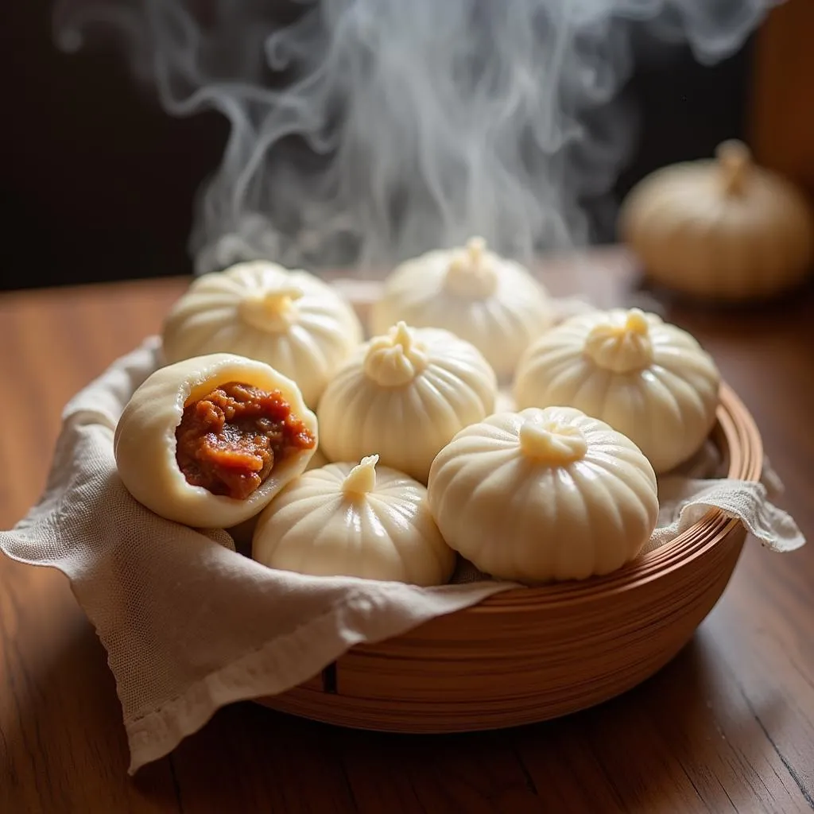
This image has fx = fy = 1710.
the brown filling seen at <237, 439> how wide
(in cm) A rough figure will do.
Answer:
~4 cm
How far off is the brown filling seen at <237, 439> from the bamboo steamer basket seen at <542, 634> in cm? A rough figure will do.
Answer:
~12 cm
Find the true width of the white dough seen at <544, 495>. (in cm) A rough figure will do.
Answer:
~7 cm
